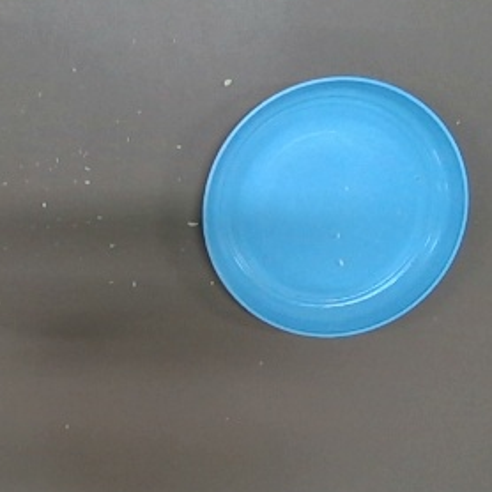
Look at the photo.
the plate - width	20.0 centimetres
range to the plate	53.0 centimetres
